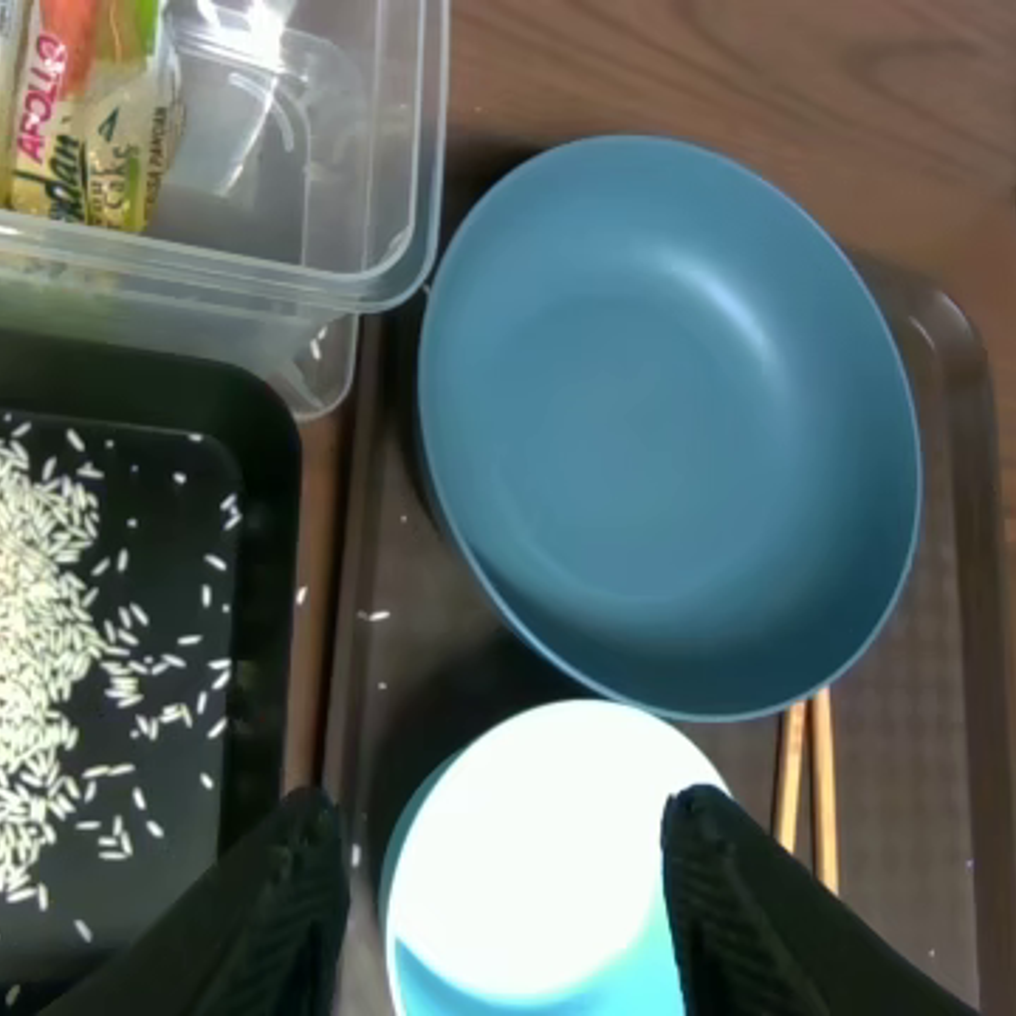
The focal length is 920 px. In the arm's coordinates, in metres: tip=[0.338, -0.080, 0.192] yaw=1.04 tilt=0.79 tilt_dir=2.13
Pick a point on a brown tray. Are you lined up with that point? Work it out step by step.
Brown tray: at (438, 675)
Where the gripper would land if it went straight down: (203, 758)
Offset right in the picture ≈ 0.074 m
Offset up in the picture ≈ 0.026 m
Picture right, in the arm's axes = (cos(yaw), sin(yaw)) = (cos(1.04), sin(1.04)) = (0.506, 0.862)
Picture up, in the arm's axes = (-sin(yaw), cos(yaw)) = (-0.862, 0.506)
Move = offset right * picture right + offset up * picture up = 0.074 * (0.506, 0.862) + 0.026 * (-0.862, 0.506) = (0.015, 0.077) m
New position = tip + move = (0.338, -0.080) + (0.015, 0.077) = (0.353, -0.003) m
Length of the move = sqrt(0.015^2 + 0.077^2) = 0.078 m
Lined up (within 0.02 m)? 0.078 >= 0.02, so no
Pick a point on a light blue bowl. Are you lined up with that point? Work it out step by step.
Light blue bowl: at (664, 393)
Where the gripper would land if it went straight down: (203, 758)
Offset right in the picture ≈ 0.162 m
Offset up in the picture ≈ 0.138 m
Picture right, in the arm's axes = (cos(yaw), sin(yaw)) = (cos(1.04), sin(1.04)) = (0.506, 0.862)
Picture up, in the arm's axes = (-sin(yaw), cos(yaw)) = (-0.862, 0.506)
Move = offset right * picture right + offset up * picture up = 0.162 * (0.506, 0.862) + 0.138 * (-0.862, 0.506) = (-0.037, 0.209) m
New position = tip + move = (0.338, -0.080) + (-0.037, 0.209) = (0.301, 0.129) m
Length of the move = sqrt((-0.037)^2 + 0.209^2) = 0.212 m
Lined up (within 0.02 m)? 0.212 >= 0.02, so no
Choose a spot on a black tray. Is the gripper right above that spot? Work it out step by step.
Black tray: at (136, 399)
Where the gripper would land if it went straight down: (203, 758)
Offset right in the picture ≈ -0.029 m
Offset up in the picture ≈ 0.101 m
Picture right, in the arm's axes = (cos(yaw), sin(yaw)) = (cos(1.04), sin(1.04)) = (0.506, 0.862)
Picture up, in the arm's axes = (-sin(yaw), cos(yaw)) = (-0.862, 0.506)
Move = offset right * picture right + offset up * picture up = -0.029 * (0.506, 0.862) + 0.101 * (-0.862, 0.506) = (-0.102, 0.026) m
New position = tip + move = (0.338, -0.080) + (-0.102, 0.026) = (0.236, -0.054) m
Length of the move = sqrt((-0.102)^2 + 0.026^2) = 0.105 m
Lined up (within 0.02 m)? 0.105 >= 0.02, so no
